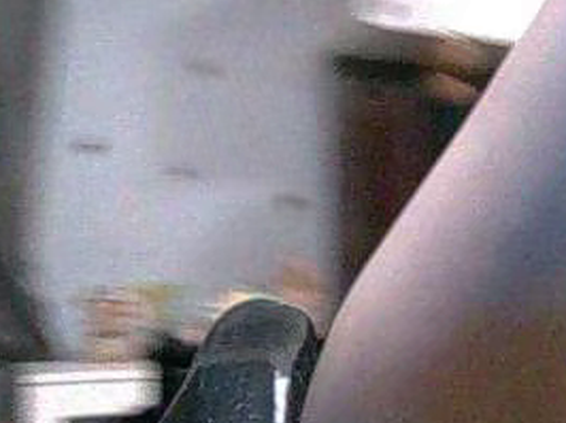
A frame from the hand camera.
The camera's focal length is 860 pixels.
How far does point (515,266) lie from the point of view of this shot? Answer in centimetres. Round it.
6 centimetres.
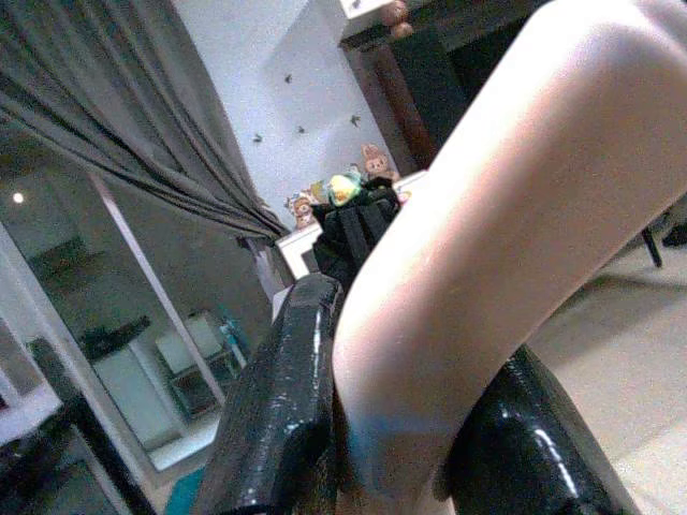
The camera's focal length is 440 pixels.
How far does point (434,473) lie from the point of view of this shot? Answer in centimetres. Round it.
7 centimetres.
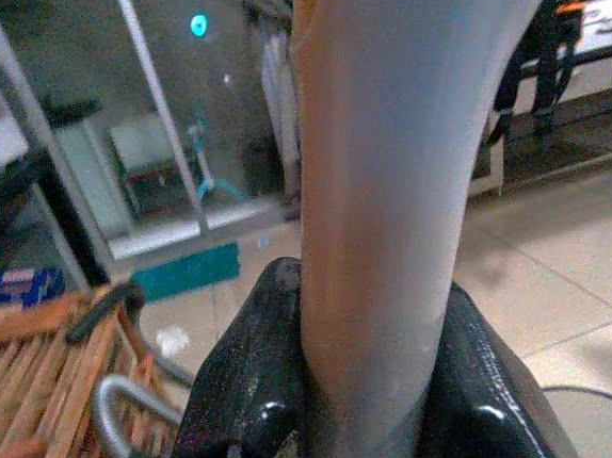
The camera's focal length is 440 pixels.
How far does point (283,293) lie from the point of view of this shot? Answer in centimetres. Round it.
7 centimetres.
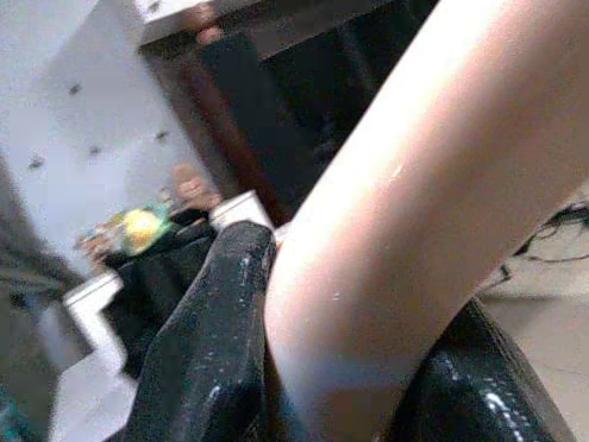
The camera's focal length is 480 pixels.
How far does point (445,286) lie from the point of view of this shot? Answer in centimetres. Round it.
6 centimetres.
